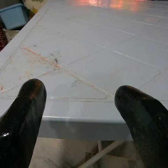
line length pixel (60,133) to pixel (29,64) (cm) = 14
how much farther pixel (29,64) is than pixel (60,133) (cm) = 7
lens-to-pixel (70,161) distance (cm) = 82
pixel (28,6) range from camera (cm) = 118
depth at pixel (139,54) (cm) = 29
